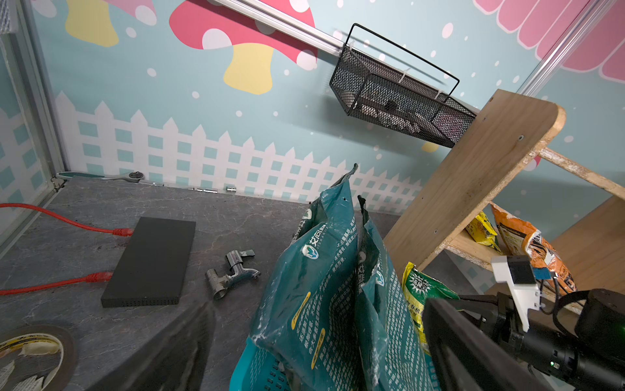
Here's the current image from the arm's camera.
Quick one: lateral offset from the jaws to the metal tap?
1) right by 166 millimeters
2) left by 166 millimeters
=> 2
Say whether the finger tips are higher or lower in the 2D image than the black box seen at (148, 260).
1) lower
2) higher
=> 1
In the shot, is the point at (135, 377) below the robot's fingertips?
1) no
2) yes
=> 2
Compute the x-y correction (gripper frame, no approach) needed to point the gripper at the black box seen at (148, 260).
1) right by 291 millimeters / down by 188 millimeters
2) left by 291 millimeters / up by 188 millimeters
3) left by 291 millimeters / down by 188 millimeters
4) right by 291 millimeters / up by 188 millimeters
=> 3
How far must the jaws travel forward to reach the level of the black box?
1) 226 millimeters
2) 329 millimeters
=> 1
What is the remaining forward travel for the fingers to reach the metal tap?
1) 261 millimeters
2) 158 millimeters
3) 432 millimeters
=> 1
